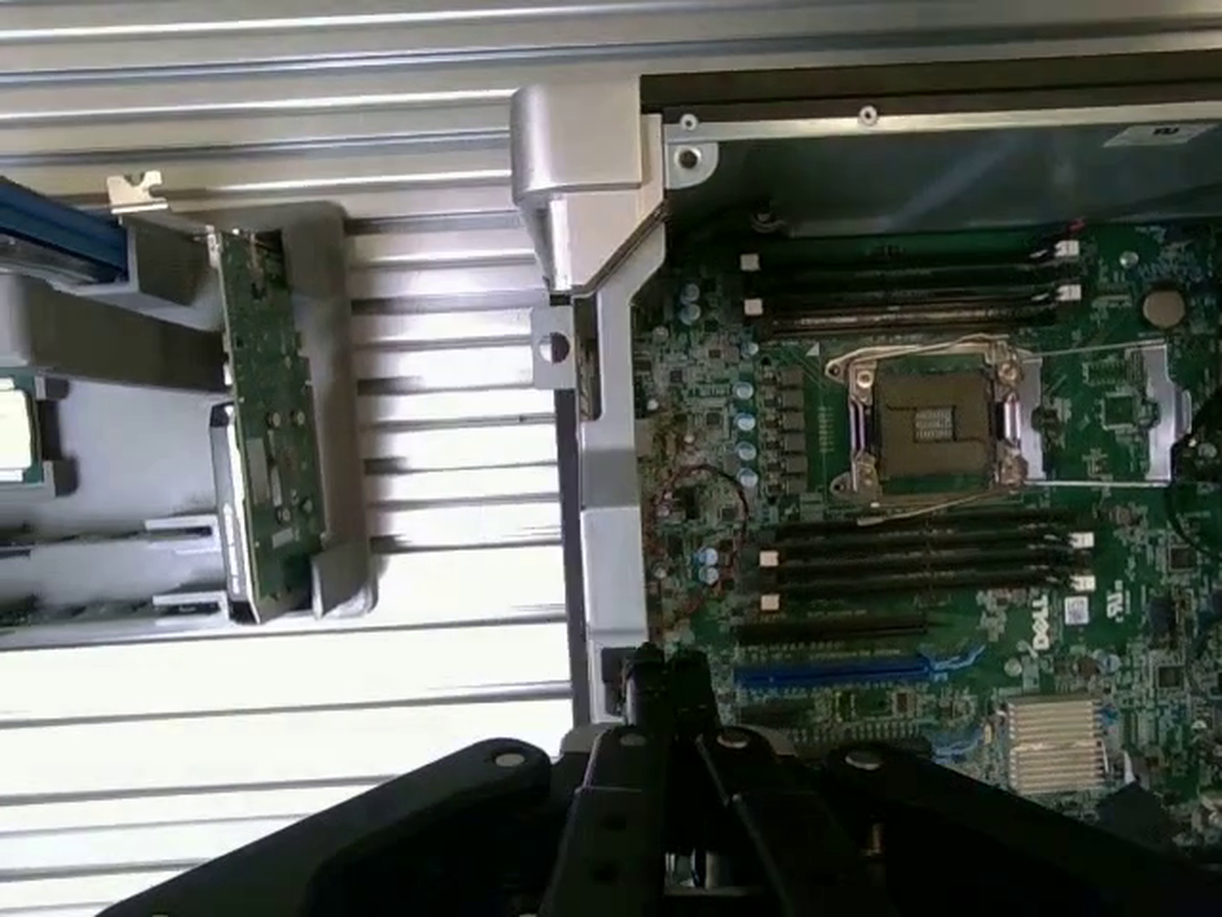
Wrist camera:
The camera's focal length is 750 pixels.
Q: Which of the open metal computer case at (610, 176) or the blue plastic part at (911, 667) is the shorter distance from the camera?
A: open metal computer case
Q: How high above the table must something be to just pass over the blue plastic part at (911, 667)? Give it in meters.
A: 0.021
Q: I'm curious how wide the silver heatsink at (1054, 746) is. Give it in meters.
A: 0.045
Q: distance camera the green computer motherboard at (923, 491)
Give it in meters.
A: 0.359
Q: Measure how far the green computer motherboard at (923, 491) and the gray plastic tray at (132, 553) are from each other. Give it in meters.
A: 0.386
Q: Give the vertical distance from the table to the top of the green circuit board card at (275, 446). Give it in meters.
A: 0.080
